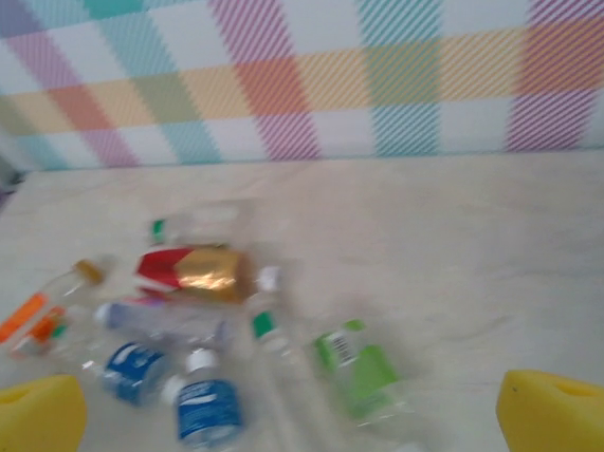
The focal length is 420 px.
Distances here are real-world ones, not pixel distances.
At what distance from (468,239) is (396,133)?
0.616ft

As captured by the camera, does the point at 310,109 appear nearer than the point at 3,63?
Yes

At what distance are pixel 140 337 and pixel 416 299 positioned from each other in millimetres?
327

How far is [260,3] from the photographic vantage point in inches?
19.25

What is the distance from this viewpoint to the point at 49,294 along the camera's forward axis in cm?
53.4

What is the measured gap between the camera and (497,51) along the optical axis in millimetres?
484

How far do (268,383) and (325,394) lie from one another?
0.082 m

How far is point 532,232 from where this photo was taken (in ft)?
1.610

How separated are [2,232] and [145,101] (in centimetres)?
37.8

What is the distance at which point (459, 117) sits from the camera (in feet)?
1.843

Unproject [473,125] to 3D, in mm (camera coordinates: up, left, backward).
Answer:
(134, -228, -567)

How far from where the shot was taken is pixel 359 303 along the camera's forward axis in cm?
48.5

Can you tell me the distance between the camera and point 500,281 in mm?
463

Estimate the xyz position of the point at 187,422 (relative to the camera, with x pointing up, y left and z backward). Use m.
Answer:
(-0.187, 0.108, -0.381)

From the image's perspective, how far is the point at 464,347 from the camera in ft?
1.403

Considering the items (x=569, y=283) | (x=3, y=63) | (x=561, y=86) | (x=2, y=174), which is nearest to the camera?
(x=569, y=283)

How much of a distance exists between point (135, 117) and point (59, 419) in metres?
0.674

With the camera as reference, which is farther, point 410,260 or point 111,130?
point 111,130

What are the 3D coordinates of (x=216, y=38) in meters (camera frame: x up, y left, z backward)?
(0.242, 0.111, -0.536)

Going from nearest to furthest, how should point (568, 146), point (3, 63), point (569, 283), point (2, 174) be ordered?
point (569, 283)
point (568, 146)
point (3, 63)
point (2, 174)

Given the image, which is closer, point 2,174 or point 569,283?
point 569,283

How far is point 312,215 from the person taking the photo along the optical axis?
58.3 cm

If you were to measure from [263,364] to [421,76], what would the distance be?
0.397m
